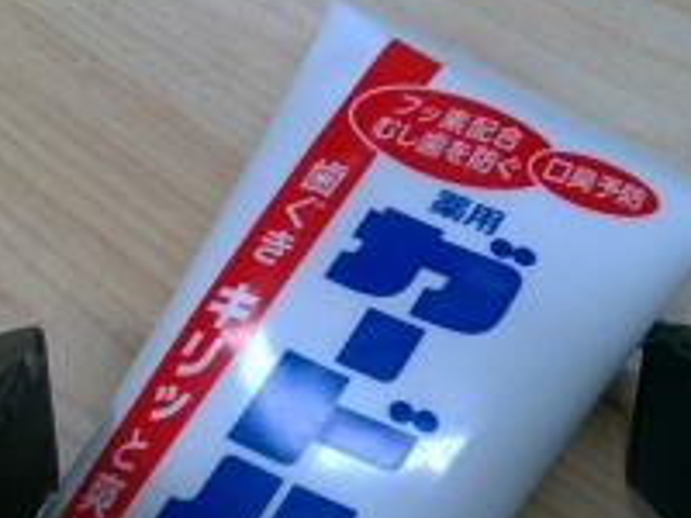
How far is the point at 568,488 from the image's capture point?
10.4 cm

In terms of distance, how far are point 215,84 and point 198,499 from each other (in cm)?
6.4

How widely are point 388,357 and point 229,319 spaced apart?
1.9 centimetres

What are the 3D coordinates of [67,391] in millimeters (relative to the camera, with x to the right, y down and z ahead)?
(-41, 20, 108)

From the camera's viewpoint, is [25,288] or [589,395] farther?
[25,288]

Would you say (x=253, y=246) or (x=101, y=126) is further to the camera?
(x=101, y=126)

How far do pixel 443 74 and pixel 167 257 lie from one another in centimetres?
4.7

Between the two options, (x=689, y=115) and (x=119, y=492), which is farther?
(x=689, y=115)

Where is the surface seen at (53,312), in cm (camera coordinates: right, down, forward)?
(-4.4, 0.8, 11.0)

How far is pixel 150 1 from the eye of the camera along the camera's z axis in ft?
0.39

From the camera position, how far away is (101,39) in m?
0.12

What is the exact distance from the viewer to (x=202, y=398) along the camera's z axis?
8.6 cm

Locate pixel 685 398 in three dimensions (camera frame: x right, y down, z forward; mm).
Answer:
(35, 15, 80)

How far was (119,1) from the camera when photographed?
12.0 centimetres

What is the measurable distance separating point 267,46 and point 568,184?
0.169 feet

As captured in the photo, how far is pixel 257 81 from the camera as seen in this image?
11.7 centimetres

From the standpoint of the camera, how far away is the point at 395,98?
0.10m

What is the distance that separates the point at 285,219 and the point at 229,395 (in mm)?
23

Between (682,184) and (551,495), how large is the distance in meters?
0.04

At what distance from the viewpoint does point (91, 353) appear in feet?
0.36

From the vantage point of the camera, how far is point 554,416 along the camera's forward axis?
89 millimetres
